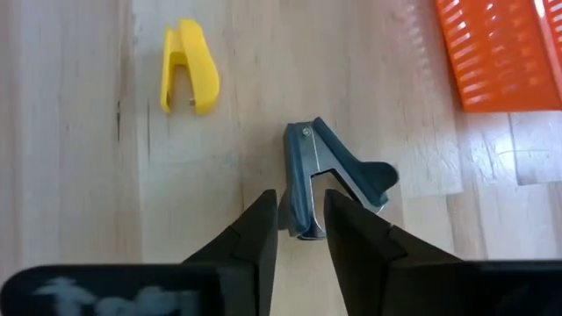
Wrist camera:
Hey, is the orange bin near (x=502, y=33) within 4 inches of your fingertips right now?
no

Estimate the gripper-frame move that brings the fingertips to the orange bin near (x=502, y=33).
right: 3.9 inches, up: 2.5 inches, forward: 2.1 inches

